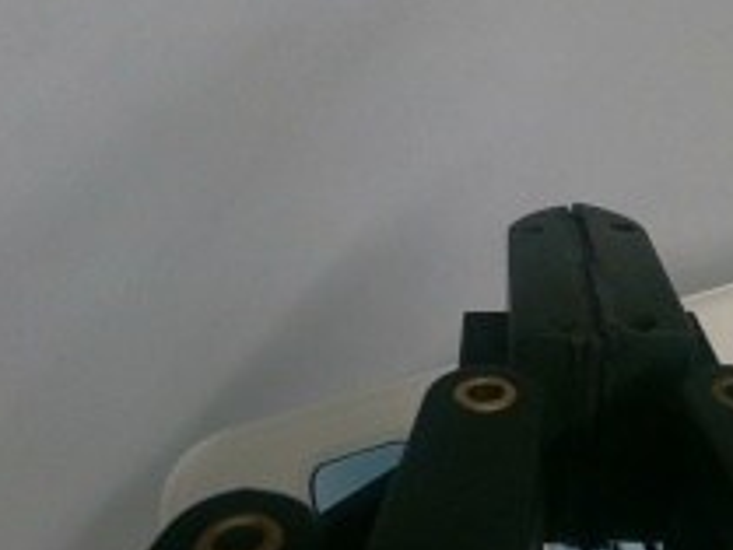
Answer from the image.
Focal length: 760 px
Q: Estimate the camera's range to the surface at (x=468, y=36).
A: I'd say 19.6 cm.
Q: I need the actual distance from the surface at (x=517, y=429) to the surface at (x=271, y=267), not the on-screen one.
A: Somewhere around 11.7 cm.
Q: What's the distance from my viewpoint to the surface at (x=629, y=366)?
A: The surface at (x=629, y=366) sits about 7.2 cm away.
Q: the surface at (x=355, y=509) vs the surface at (x=436, y=362), which is further away
A: The surface at (x=436, y=362) is more distant.
